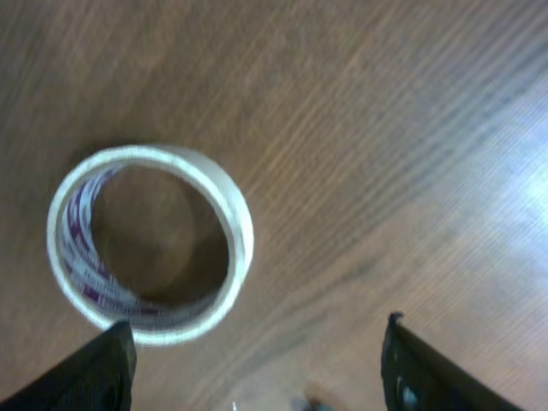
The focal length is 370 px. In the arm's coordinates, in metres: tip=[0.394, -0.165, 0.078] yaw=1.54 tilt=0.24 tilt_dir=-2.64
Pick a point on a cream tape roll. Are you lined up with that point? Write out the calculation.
Cream tape roll: pixel (164, 325)
Where the gripper would land: (282, 239)
Offset right in the image ≈ -0.053 m
Offset up in the image ≈ -0.039 m
Image right, in the arm's axes = (cos(yaw), sin(yaw)) = (cos(1.54), sin(1.54)) = (0.031, 1.000)
Image up, in the arm's axes = (-sin(yaw), cos(yaw)) = (-1.000, 0.031)
Move = offset right · image right + offset up · image up = -0.053 · (0.031, 1.000) + (-0.039) · (-1.000, 0.031) = (0.037, -0.054) m
Target = tip + move = (0.394, -0.165) + (0.037, -0.054) = (0.431, -0.219) m
Distance to move = √(0.037² + (-0.054)²) = 0.065 m
Lined up (within 0.02 m)? 0.065 ≥ 0.02, so no
